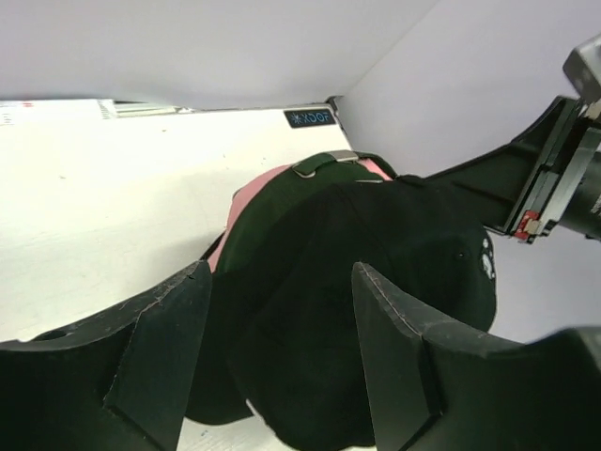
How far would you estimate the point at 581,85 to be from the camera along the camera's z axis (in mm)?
278

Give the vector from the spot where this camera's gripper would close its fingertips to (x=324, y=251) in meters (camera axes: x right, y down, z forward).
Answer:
(0.023, -0.004, 0.059)

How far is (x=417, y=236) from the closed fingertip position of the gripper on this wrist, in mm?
93

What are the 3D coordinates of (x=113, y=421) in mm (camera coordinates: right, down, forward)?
(-36, 39, 74)

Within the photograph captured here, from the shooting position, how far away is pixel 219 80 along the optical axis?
1.668 feet

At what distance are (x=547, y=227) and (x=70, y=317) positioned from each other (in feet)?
1.294

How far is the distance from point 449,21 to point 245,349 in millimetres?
558

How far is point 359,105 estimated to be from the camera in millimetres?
686

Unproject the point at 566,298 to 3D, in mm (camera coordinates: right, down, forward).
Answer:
(384, 97, 511)

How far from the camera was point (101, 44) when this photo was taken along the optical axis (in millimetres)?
377

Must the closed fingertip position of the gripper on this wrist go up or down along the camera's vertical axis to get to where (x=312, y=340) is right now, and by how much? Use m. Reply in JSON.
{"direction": "down", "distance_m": 0.046}

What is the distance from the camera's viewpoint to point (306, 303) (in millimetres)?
204

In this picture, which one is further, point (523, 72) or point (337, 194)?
point (523, 72)

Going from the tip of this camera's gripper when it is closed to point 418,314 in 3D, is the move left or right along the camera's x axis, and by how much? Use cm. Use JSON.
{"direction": "right", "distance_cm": 3.6}

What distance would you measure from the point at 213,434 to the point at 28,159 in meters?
0.332

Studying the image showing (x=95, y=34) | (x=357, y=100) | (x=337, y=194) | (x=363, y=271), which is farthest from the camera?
(x=357, y=100)

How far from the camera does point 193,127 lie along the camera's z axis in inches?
19.37

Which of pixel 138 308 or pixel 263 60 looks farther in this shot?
pixel 263 60

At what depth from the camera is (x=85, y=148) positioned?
1.320 ft

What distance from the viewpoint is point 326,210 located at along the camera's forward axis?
22.2 cm

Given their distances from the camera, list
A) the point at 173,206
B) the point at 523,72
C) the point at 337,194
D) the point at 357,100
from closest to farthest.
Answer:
the point at 337,194 < the point at 173,206 < the point at 523,72 < the point at 357,100

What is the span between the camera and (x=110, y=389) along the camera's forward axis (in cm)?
7.2

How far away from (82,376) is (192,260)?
0.366 metres

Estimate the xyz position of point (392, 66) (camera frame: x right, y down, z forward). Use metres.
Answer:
(0.168, -0.275, 0.619)

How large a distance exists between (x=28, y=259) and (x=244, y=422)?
26.3cm

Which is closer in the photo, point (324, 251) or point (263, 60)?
point (324, 251)

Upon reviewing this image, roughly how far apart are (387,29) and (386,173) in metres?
0.383
